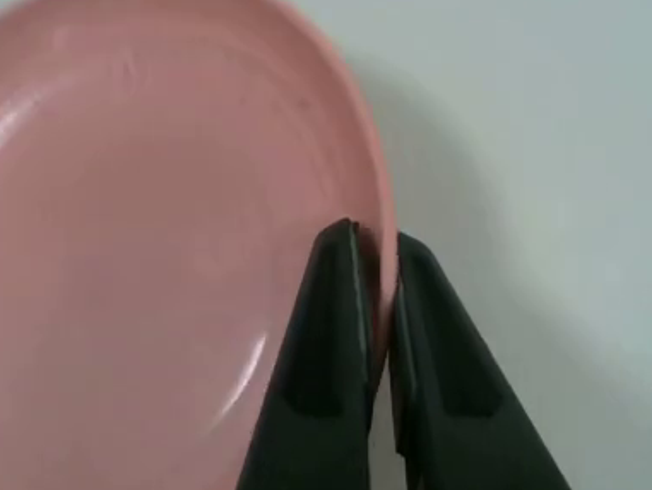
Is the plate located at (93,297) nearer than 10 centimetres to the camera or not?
no
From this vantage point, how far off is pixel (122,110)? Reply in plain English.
From the lens, pixel (122,110) is about 17.3 centimetres away.
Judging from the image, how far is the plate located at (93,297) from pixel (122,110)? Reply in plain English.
The estimated distance from pixel (122,110) to the plate located at (93,297) is 5.8 centimetres.
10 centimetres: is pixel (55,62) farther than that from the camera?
yes
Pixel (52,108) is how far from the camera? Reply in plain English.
Judging by eye, pixel (52,108) is 17.9 centimetres from the camera.
